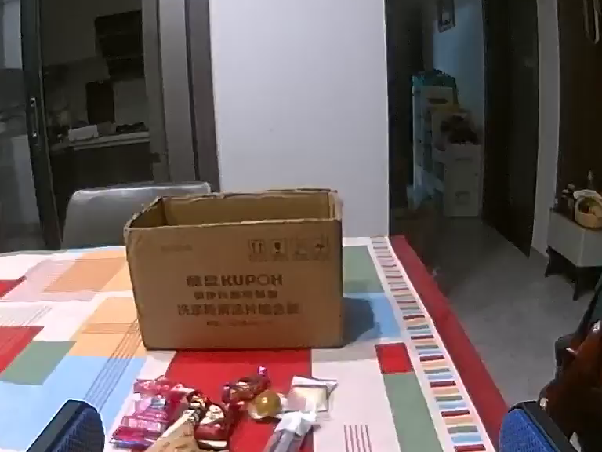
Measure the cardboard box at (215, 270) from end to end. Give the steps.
Actual span ≈ 23.2 cm
Endpoints: (130, 273), (342, 267)
Span in the image = √((342 - 130)² + (273 - 267)²) = 212 px
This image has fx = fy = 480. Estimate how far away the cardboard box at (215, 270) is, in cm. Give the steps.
Depth = focal length × actual span / span in the image = 480 × 23.2 / 212 = 52.5 cm
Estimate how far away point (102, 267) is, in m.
0.83
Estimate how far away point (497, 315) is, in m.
2.16
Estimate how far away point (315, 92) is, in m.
1.58
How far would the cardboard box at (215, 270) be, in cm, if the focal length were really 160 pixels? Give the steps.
Depth = focal length × actual span / span in the image = 160 × 23.2 / 212 = 17.5 cm
